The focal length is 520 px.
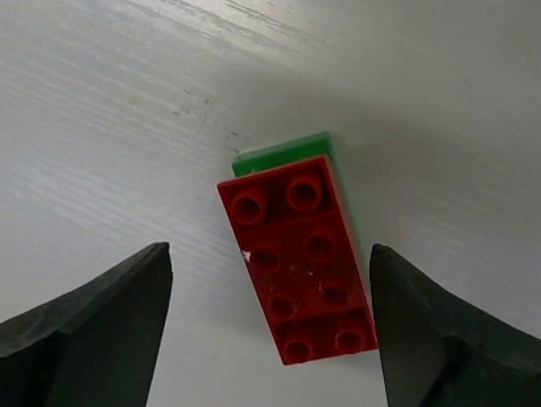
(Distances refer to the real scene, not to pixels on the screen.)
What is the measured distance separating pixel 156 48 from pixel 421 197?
0.096m

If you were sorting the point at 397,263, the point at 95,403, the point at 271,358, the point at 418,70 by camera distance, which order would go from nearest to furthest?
the point at 95,403
the point at 397,263
the point at 418,70
the point at 271,358

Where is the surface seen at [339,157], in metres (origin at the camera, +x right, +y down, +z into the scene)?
(0.022, -0.015, 0.165)

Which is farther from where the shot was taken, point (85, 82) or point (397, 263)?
point (85, 82)

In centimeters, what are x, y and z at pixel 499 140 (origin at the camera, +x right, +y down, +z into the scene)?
(7.1, -1.9, 15.7)

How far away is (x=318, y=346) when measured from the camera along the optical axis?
159 millimetres

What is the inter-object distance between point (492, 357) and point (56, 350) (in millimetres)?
62

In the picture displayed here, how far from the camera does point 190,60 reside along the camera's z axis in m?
0.160

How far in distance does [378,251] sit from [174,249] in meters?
0.079

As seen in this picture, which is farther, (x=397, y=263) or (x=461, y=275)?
(x=461, y=275)

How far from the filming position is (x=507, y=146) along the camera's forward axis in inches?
6.18

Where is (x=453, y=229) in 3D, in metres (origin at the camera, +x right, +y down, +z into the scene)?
(0.060, 0.008, 0.169)

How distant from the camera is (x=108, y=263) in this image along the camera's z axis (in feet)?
0.628

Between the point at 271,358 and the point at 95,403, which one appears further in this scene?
the point at 271,358

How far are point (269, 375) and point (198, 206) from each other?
0.073 m

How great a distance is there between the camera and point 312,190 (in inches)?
5.60

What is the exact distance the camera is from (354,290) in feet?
0.492

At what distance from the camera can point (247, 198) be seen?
0.147 meters

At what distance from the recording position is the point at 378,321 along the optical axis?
0.129 metres

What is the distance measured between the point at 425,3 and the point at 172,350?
0.152 m

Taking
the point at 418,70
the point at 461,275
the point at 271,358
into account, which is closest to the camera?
the point at 418,70

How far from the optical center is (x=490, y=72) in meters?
0.150

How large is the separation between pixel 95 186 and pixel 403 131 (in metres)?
0.105
